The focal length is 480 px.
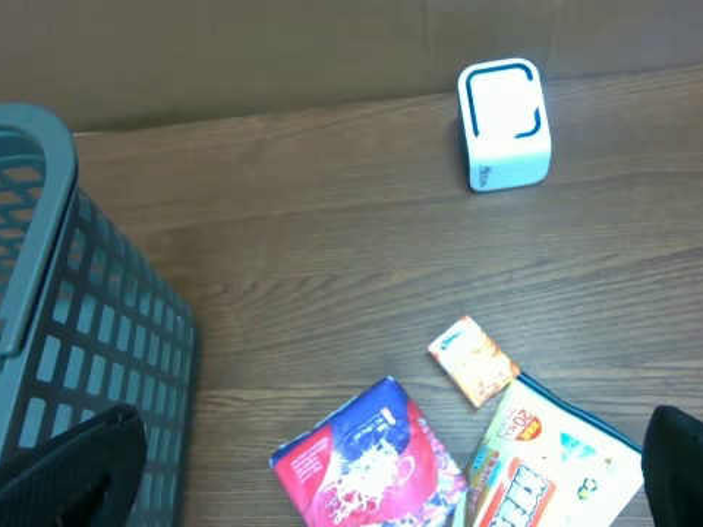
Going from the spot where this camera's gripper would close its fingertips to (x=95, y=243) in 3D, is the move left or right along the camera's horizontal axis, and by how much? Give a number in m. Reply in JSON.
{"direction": "left", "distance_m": 0.184}

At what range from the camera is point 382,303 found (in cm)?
51.8

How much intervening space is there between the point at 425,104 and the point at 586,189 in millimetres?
233

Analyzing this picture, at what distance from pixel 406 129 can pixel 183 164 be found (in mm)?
303

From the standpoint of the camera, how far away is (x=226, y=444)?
0.49 metres

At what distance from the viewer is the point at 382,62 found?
0.60 m

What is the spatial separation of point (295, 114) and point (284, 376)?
1.174 ft

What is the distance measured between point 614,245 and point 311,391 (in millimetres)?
358

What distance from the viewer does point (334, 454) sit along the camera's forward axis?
1.333ft

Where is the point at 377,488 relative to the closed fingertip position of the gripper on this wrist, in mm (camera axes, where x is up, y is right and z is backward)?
(-152, 16, -296)

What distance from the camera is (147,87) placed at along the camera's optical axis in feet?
2.14

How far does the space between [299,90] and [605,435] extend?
538 millimetres

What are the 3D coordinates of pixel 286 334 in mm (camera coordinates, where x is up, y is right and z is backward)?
(-77, -70, -524)

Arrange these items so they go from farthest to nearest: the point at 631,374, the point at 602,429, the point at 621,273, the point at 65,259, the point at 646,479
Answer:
the point at 621,273 > the point at 631,374 > the point at 602,429 > the point at 65,259 > the point at 646,479

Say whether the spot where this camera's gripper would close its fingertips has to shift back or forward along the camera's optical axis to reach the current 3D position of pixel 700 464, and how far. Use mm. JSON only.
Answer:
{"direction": "back", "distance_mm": 25}

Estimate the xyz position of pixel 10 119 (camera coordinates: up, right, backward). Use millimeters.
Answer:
(94, -222, -324)

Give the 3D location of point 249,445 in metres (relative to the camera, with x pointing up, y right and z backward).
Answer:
(-0.182, -0.101, -0.482)

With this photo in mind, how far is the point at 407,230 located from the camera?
55.0 centimetres

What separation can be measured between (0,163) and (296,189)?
0.31m

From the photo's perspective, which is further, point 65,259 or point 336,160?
point 336,160

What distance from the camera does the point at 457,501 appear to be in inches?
15.16

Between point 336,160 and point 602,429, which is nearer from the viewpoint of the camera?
point 602,429

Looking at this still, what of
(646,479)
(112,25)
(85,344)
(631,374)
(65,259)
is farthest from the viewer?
(112,25)

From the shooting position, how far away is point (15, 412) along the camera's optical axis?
0.25 metres

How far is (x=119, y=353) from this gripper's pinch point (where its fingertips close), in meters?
0.32

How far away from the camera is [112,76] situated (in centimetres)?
64.1

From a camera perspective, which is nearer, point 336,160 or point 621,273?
point 621,273
